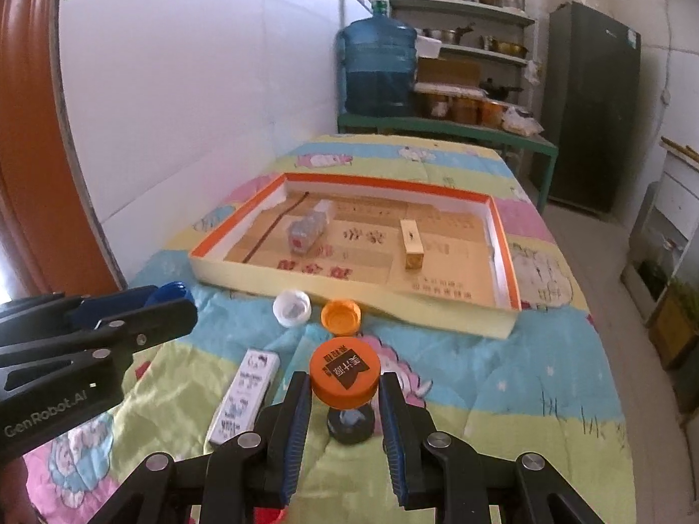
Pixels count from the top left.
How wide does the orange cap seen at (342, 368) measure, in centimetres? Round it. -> The estimated width of the orange cap seen at (342, 368) is 3 cm.
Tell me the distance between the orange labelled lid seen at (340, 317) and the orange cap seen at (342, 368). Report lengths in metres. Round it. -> Between the orange labelled lid seen at (340, 317) and the orange cap seen at (342, 368), the distance is 0.12 m.
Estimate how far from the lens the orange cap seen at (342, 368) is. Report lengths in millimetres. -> From where the picture was taken, the orange cap seen at (342, 368) is about 122 mm away.
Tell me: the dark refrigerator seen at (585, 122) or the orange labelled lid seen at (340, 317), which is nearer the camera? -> The nearer to the camera, of the dark refrigerator seen at (585, 122) and the orange labelled lid seen at (340, 317), is the orange labelled lid.
